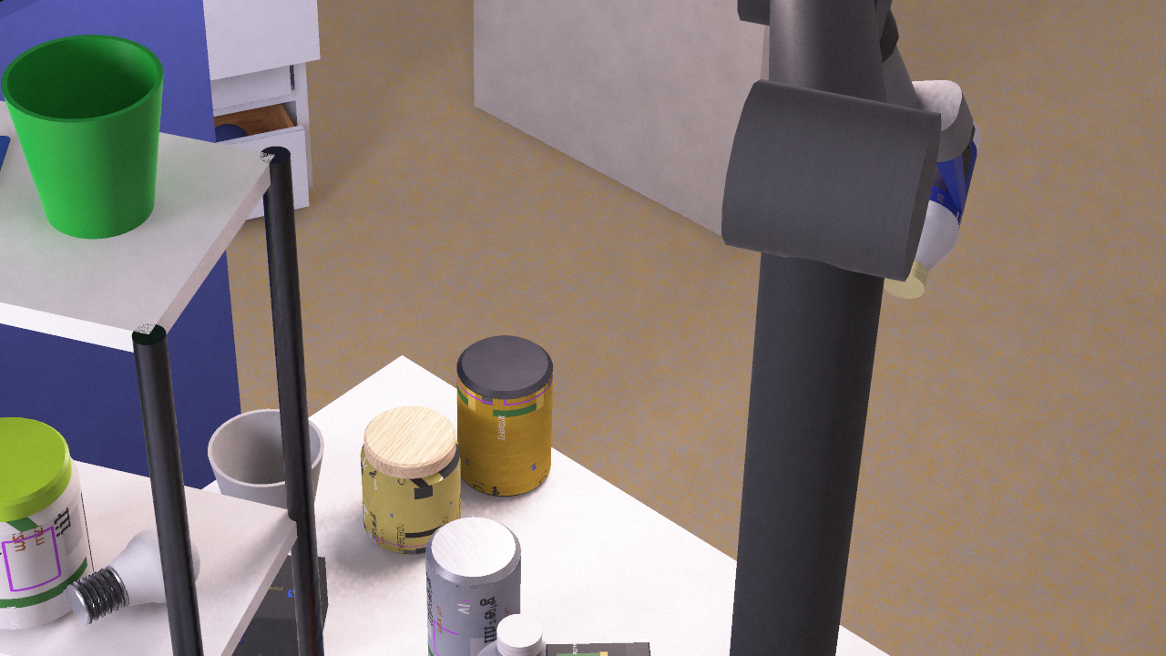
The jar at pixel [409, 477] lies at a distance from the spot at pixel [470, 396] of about 9 centimeters.
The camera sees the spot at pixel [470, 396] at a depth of 173 centimeters.
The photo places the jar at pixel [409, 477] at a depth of 168 centimeters.
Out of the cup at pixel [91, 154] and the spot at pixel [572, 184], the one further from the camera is the spot at pixel [572, 184].
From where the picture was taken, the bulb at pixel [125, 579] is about 128 centimeters away.
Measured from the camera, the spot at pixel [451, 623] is 158 centimeters away.
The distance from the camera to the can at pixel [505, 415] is 173 centimeters.
